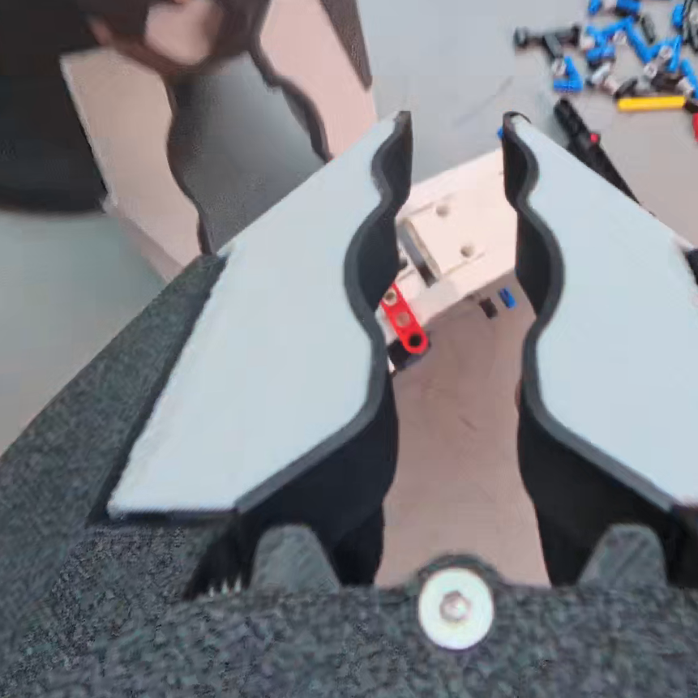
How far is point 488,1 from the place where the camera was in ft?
1.048

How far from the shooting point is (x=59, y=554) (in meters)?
0.071

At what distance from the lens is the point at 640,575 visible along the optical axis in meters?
0.060

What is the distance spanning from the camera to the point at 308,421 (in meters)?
0.076

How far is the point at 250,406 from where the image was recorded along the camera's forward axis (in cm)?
7.9

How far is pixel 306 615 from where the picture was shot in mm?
59

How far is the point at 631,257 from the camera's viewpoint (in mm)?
88

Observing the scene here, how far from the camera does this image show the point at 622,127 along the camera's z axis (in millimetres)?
312

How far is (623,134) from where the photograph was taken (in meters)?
0.312
